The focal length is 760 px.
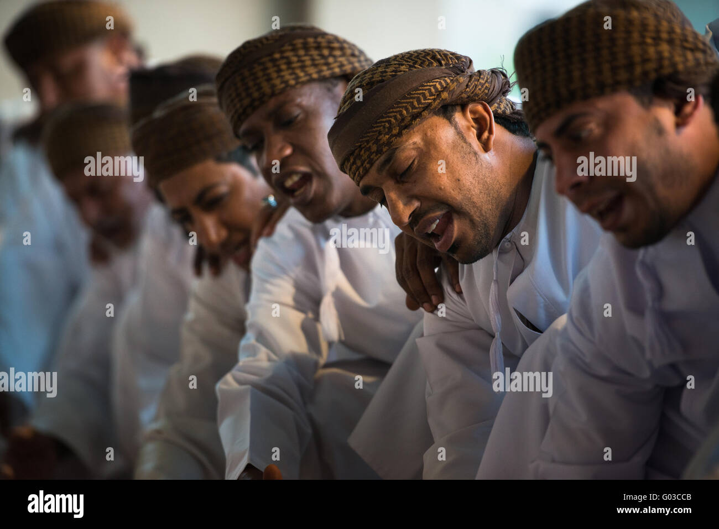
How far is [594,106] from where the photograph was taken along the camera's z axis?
1.13m

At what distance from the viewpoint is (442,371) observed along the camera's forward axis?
5.32 ft

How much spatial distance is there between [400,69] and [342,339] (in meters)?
0.87

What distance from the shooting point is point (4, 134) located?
5.03m

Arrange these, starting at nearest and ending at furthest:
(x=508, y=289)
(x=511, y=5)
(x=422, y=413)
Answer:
1. (x=508, y=289)
2. (x=422, y=413)
3. (x=511, y=5)

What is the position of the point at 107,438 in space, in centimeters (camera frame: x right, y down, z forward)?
(-109, 75, 326)

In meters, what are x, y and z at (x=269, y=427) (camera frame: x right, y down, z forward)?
(-0.21, 0.39, 1.80)

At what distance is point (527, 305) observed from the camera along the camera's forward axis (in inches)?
58.0

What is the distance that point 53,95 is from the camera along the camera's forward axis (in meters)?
3.97

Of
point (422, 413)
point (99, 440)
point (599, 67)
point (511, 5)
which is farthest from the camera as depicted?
point (99, 440)

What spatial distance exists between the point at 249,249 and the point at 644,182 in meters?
1.38

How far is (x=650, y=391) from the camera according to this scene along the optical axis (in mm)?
1268

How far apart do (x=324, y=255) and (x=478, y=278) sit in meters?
0.59

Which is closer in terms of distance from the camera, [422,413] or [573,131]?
[573,131]

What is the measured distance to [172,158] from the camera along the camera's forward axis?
218cm

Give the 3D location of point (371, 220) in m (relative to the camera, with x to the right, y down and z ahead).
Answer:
(0.03, -0.11, 1.97)

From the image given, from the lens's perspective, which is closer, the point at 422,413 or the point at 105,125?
the point at 422,413

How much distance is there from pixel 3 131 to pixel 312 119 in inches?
158

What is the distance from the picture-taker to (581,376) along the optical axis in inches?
50.4

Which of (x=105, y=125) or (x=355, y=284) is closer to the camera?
(x=355, y=284)

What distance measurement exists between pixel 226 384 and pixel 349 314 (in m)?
0.37

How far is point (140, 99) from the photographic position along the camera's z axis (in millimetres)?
2596

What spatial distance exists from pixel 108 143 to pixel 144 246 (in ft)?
1.60
